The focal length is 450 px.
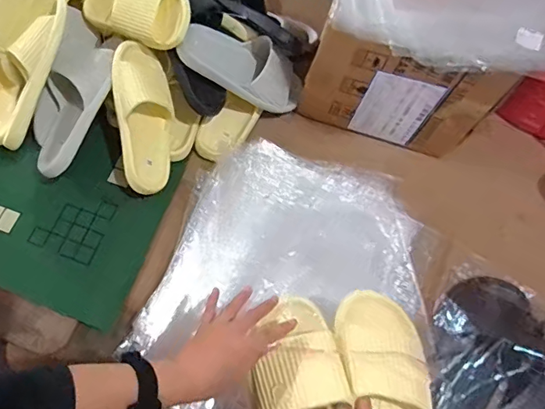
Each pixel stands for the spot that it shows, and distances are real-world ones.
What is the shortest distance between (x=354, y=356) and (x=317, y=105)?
0.448 metres

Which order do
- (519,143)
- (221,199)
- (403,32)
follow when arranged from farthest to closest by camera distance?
(519,143) > (221,199) > (403,32)

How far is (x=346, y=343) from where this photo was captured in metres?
0.556

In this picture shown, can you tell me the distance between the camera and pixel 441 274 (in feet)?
2.484

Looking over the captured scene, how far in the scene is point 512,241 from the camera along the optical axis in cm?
86.6

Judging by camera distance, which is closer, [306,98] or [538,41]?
[538,41]

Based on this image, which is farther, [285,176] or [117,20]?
[285,176]

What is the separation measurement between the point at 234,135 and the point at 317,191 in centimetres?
18.3

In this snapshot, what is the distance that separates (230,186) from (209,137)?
120mm

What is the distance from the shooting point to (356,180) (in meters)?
0.809

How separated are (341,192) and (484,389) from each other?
0.335 metres

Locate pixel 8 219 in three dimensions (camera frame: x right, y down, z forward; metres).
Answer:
(-0.442, 0.026, 0.681)

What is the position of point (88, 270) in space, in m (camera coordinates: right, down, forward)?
(-0.297, 0.106, 0.678)

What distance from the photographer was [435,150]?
0.863 metres

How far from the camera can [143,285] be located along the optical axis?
0.694m

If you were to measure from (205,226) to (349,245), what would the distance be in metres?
0.228

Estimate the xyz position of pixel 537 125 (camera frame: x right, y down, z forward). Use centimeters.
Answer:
(45.2, -14.0, 89.4)

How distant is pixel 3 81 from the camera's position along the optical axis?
74.7 cm

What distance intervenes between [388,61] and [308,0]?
0.401 m

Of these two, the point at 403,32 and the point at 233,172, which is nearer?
the point at 403,32

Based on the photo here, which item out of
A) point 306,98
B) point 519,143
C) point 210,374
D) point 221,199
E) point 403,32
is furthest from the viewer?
point 519,143

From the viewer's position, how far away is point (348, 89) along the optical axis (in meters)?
0.777

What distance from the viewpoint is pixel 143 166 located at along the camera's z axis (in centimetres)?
71.2
